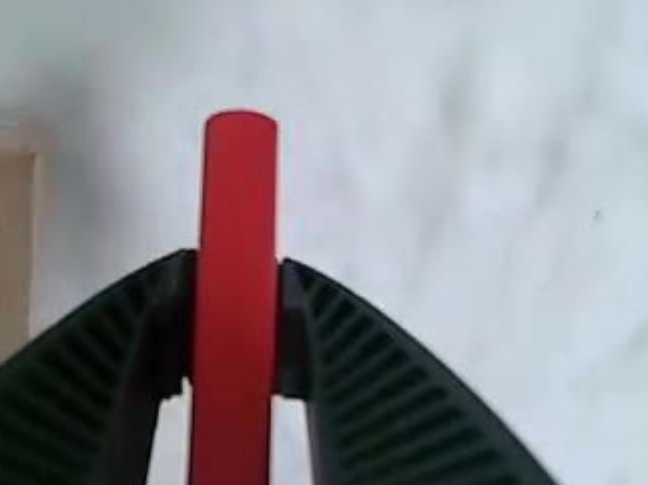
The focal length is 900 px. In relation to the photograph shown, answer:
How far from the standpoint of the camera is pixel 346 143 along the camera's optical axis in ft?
0.516

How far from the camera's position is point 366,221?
16.8 cm

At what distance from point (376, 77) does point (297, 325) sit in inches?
2.01

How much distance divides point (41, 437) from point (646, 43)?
0.110 metres

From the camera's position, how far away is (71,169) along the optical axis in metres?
0.159

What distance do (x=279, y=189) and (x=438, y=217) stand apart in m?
0.030

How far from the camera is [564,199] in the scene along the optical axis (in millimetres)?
166

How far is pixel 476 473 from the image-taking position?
9.1cm

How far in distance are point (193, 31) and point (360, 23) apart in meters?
0.027

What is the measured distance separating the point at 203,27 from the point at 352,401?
2.77 inches

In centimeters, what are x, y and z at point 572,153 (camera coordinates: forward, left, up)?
(16.0, -4.3, 1.6)

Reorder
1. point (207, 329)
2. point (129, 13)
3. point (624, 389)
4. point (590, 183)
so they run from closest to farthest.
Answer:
point (207, 329) < point (129, 13) < point (590, 183) < point (624, 389)

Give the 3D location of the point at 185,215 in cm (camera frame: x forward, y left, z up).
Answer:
(16.6, 2.6, 0.5)

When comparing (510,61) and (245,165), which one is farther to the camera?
(510,61)

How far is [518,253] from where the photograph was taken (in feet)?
0.569

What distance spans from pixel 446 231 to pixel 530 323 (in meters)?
0.029

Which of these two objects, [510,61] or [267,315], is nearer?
[267,315]

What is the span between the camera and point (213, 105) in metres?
0.152

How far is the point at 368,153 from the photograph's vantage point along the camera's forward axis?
15.9cm

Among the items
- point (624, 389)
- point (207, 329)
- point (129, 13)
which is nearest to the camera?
point (207, 329)

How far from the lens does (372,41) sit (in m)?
0.145

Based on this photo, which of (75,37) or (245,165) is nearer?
(245,165)

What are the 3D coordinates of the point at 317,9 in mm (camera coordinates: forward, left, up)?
(141, 1, 37)
